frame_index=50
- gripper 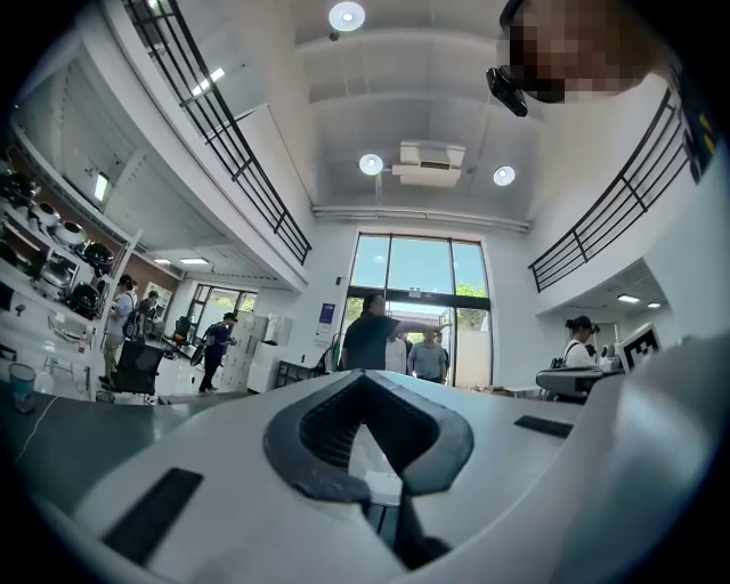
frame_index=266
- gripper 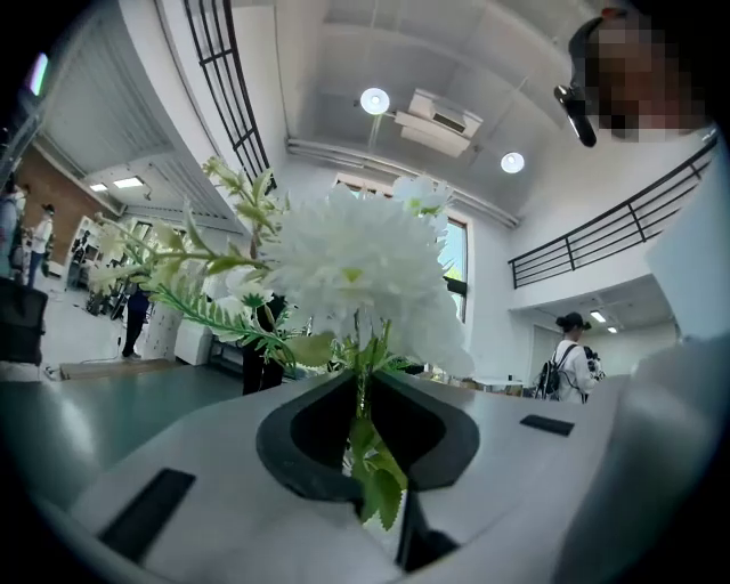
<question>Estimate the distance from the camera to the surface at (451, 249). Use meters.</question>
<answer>about 4.05 m</answer>
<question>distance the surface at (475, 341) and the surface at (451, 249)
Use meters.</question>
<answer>about 2.30 m</answer>
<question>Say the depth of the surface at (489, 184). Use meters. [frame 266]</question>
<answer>about 3.99 m</answer>
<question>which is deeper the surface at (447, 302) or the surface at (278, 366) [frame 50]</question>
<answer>the surface at (447, 302)</answer>
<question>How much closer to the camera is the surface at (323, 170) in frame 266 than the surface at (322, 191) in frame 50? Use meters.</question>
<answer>1.14 m</answer>
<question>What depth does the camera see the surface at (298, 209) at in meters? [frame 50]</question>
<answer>about 3.96 m</answer>
